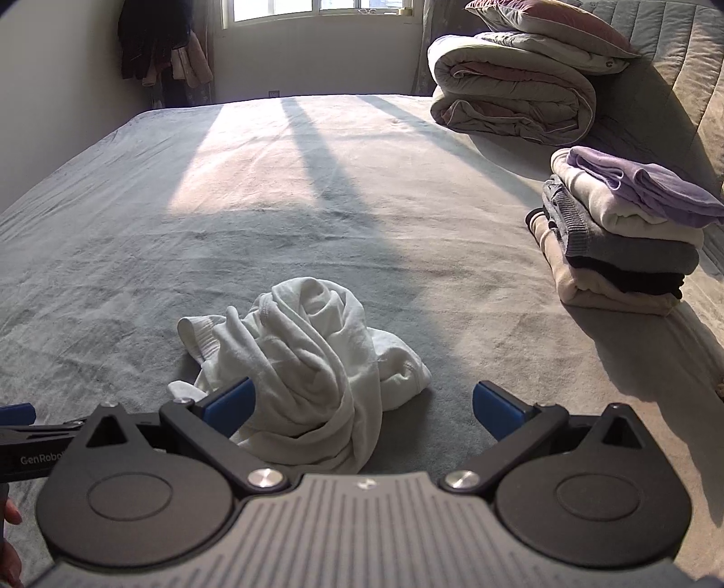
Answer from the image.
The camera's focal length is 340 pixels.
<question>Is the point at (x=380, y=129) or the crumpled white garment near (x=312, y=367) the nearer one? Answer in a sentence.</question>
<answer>Checking the point at (x=380, y=129) against the crumpled white garment near (x=312, y=367), the one with less depth is the crumpled white garment near (x=312, y=367).</answer>
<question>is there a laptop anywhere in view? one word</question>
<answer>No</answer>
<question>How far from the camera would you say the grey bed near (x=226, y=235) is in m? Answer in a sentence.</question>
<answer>The grey bed near (x=226, y=235) has a depth from the camera of 0.400 metres.</answer>
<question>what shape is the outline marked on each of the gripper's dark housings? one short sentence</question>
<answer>It's an oval.</answer>
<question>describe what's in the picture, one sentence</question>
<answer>A gripper with blue pads is over a grey bed with a crumpled white garment in front of it, a stack of folded clothes to the right, and rolled bedding with pillows near the window.</answer>
